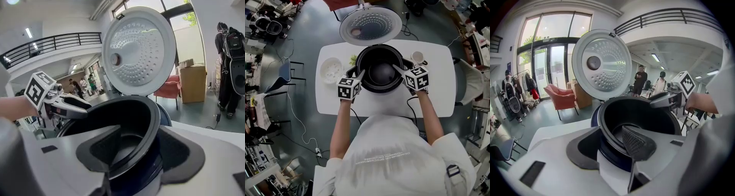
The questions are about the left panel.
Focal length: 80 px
<question>Quick sanity check: the point at (183, 47) more than 3.2 m out from the camera? Write 1 for yes and 0 for no.</question>
<answer>0</answer>
<question>what depth is the point at (177, 52) at</question>
<answer>1.89 m</answer>
<question>how far away is the point at (89, 49) from the camera in this shot</question>
<answer>3.51 m</answer>
<question>is the point at (186, 23) more distant from the lens than the point at (149, 58)
Write 1 for yes and 0 for no.</question>
<answer>1</answer>
<question>Is the point at (123, 61) more remote from the camera than the point at (178, 100)? Write 1 for yes and 0 for no.</question>
<answer>0</answer>
<question>I'd like to know the distance between the point at (149, 58) and the point at (177, 52).</question>
<answer>2.81 m</answer>
